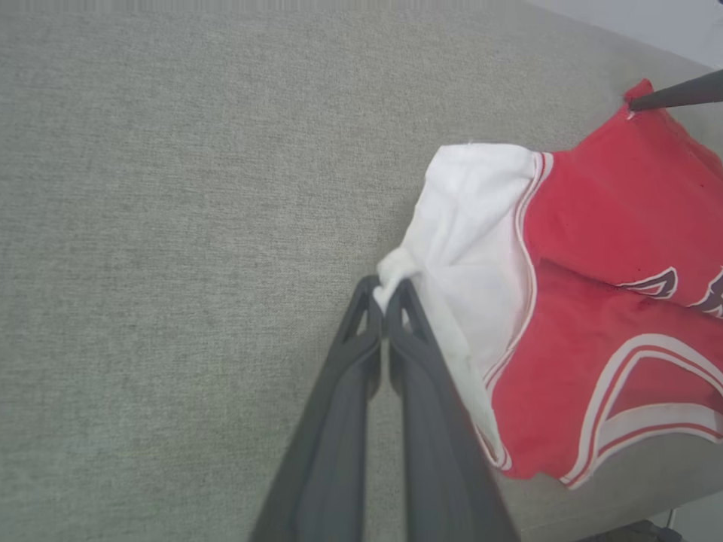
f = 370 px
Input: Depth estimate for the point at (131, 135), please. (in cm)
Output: 20.3 centimetres.
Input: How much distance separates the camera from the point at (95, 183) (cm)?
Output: 19.0 centimetres.
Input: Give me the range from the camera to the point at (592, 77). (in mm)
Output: 333 millimetres.
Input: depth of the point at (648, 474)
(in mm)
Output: 218 millimetres.
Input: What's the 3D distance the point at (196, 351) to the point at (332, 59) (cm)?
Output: 21.1 centimetres.
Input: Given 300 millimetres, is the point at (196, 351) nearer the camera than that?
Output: Yep.
